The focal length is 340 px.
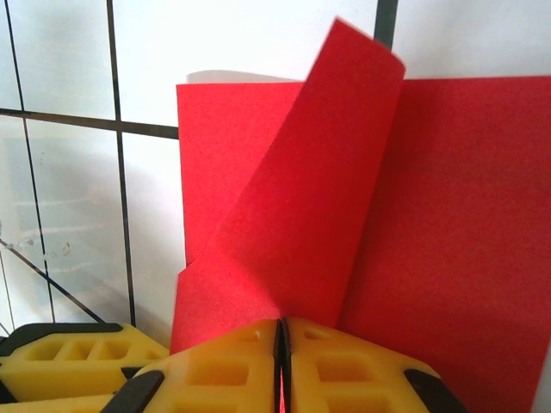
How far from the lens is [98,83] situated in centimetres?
13.1

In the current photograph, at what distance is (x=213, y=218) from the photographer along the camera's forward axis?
0.342 feet

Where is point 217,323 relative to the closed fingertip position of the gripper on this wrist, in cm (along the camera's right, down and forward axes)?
(-2.1, 0.2, 1.5)

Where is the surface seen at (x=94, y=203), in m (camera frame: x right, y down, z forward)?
(-0.082, -0.003, 0.153)

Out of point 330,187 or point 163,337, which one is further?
point 163,337

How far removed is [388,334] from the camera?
2.94 inches

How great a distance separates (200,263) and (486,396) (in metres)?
0.080

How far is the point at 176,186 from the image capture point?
0.113 m

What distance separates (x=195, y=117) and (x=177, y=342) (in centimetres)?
8.0

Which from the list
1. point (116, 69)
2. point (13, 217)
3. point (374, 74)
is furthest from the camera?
point (13, 217)

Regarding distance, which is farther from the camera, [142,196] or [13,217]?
[13,217]

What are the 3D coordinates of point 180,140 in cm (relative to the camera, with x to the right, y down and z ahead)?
(-3.0, -2.2, 10.6)

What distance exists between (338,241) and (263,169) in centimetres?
2.5

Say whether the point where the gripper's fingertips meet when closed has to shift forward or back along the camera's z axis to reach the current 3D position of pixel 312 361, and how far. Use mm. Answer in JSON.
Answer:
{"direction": "back", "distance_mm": 26}

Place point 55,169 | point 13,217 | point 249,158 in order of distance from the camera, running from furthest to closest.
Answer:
point 13,217 > point 55,169 > point 249,158

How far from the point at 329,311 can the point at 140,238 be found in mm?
85

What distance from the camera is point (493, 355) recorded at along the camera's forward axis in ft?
0.205

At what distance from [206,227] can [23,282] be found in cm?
22.1

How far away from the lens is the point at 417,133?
6.3 cm

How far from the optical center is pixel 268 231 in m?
0.085

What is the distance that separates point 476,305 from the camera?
0.063 metres

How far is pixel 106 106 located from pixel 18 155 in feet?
0.378

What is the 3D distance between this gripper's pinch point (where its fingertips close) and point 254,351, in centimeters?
2.3

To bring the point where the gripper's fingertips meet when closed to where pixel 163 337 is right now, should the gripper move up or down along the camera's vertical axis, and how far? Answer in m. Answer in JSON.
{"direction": "down", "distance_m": 0.018}

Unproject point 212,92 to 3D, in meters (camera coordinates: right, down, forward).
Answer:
(-0.017, -0.032, 0.093)

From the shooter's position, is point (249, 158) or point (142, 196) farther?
point (142, 196)

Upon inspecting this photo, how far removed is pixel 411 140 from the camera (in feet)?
0.210
